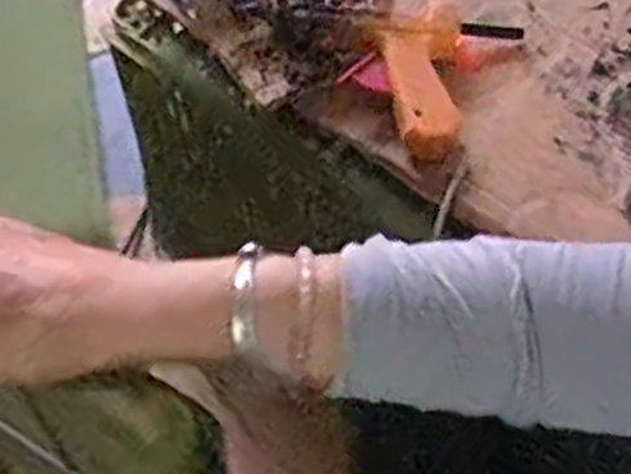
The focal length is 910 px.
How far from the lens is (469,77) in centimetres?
74.0

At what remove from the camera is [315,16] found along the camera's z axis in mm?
752

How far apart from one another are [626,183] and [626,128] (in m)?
0.059

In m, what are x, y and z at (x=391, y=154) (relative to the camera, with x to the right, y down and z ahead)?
(0.059, -0.064, 0.713)

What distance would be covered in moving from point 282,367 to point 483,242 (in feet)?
0.302

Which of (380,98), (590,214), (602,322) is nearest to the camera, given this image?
(602,322)

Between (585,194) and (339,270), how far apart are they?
1.218ft

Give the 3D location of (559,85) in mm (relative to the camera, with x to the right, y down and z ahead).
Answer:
(204, -127, 741)

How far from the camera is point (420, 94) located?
2.309ft

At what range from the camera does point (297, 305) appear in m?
0.345

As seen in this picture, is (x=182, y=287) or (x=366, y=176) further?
(x=366, y=176)

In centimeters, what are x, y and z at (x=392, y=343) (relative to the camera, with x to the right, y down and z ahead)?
(3.0, 4.1, 35.4)

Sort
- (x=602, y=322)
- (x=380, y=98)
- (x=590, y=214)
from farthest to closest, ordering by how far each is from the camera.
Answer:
(x=380, y=98), (x=590, y=214), (x=602, y=322)

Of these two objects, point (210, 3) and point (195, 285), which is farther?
point (210, 3)

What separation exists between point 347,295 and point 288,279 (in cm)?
2.3

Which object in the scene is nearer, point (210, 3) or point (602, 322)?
point (602, 322)

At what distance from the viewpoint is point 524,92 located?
29.04 inches

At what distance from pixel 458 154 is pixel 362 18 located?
0.150 meters

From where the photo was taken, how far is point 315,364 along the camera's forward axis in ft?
1.165

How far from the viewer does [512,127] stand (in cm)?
71.2

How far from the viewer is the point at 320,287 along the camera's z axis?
34.5 cm

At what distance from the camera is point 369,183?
735 millimetres

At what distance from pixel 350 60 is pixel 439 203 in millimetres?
145
